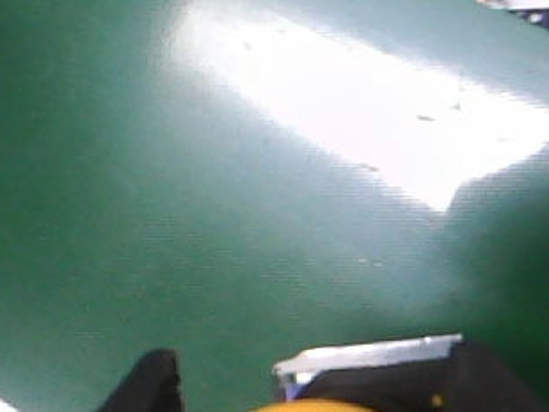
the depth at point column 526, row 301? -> 203 mm.
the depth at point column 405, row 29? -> 210 mm.
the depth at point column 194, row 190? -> 225 mm.
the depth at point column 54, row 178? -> 236 mm.
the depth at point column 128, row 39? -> 231 mm.
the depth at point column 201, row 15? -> 225 mm.
